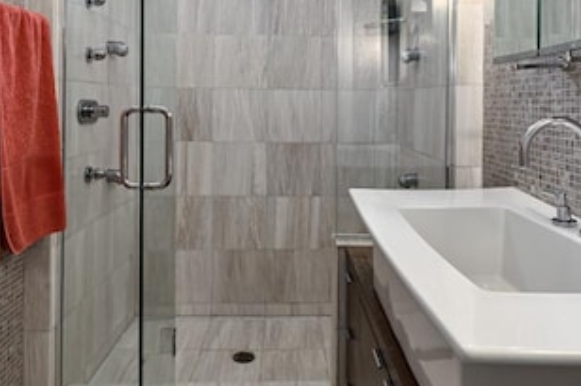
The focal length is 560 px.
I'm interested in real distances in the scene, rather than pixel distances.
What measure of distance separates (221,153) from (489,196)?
5.51ft

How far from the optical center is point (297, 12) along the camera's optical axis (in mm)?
2853

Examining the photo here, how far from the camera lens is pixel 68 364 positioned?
224cm

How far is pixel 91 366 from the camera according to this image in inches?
89.2

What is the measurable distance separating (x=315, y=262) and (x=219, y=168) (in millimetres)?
726

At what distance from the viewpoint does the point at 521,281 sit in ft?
4.67

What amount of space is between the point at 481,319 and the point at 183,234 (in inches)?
98.0

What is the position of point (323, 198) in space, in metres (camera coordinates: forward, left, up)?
(3.08, -0.18, -0.02)

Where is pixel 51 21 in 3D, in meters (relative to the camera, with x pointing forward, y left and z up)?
(2.00, 0.87, 0.63)

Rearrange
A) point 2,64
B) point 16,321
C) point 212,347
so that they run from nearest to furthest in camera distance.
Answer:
1. point 2,64
2. point 16,321
3. point 212,347

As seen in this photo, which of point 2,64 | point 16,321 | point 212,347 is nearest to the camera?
point 2,64

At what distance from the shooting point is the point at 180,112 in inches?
119

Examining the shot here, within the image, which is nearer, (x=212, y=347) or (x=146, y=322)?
(x=146, y=322)

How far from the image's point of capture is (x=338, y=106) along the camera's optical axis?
2.40 metres

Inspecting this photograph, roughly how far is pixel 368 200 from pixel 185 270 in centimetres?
176

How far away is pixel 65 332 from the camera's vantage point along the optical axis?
2.22m

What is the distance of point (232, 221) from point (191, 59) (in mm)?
903

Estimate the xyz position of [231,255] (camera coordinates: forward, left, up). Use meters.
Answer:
(3.11, 0.32, -0.32)

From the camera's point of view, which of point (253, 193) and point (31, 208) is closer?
point (31, 208)

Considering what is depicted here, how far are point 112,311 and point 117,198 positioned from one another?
418 millimetres

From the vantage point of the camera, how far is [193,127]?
9.95 feet

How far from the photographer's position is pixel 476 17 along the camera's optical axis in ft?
6.86

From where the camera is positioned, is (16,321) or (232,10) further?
(232,10)
